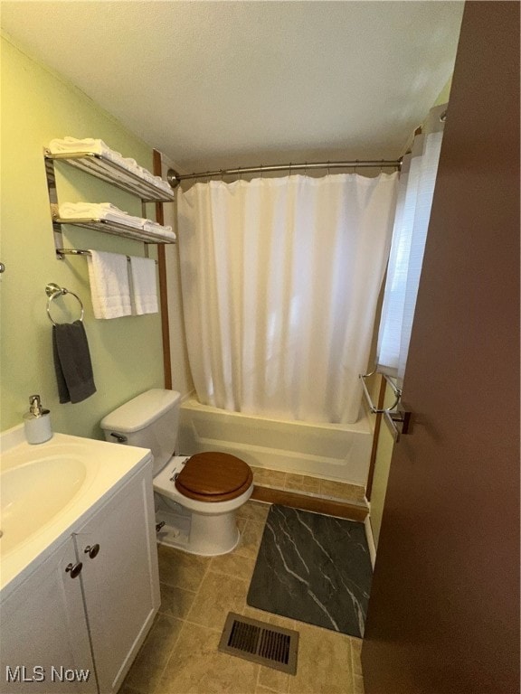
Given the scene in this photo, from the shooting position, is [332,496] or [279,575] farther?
[332,496]

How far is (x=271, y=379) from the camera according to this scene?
2031mm

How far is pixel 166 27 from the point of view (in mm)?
875

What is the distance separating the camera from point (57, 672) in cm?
70

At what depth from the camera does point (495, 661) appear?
40 cm

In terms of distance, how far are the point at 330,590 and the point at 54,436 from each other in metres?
1.49

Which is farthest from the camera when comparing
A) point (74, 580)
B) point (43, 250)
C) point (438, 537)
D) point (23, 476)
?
point (43, 250)

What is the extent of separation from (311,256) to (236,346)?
0.82 meters

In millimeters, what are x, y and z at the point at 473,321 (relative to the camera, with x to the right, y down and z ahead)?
(399, -48, 511)

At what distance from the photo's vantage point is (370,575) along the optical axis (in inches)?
57.6

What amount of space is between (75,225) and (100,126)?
53cm

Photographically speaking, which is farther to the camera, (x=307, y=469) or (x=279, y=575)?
(x=307, y=469)

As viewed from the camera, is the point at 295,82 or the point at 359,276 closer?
the point at 295,82

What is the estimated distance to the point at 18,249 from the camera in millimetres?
974

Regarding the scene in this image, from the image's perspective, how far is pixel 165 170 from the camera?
1.77 meters

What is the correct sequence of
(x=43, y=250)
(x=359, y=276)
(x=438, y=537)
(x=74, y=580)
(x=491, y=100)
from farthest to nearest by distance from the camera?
(x=359, y=276) > (x=43, y=250) > (x=74, y=580) > (x=438, y=537) > (x=491, y=100)

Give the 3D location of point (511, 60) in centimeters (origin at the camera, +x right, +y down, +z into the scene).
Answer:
(40, -46, 44)

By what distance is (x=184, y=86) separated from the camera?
3.71 feet

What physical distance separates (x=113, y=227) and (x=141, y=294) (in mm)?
356

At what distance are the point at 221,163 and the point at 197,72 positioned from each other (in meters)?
0.82

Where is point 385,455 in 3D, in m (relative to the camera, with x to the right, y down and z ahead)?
(0.70, 0.61, 1.53)

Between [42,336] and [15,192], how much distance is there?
52cm

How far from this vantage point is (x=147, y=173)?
126 cm
